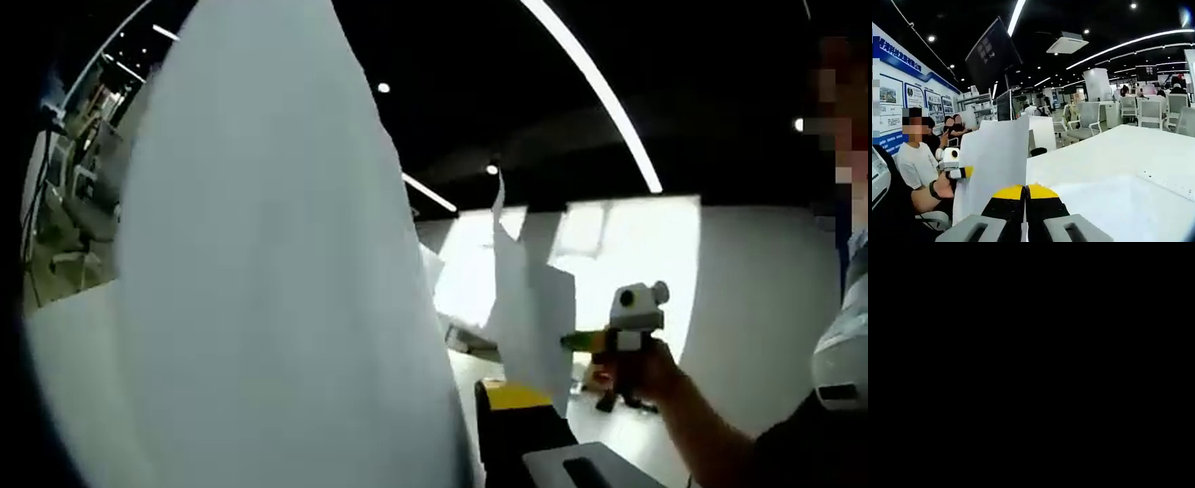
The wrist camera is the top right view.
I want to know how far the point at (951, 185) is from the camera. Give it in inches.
10.8 inches
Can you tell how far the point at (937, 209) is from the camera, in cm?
32.4 centimeters
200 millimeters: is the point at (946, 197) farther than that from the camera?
yes
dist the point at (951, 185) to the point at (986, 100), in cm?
487.5 centimeters
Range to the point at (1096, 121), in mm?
2201 millimeters
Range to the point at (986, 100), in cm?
474.6 centimeters
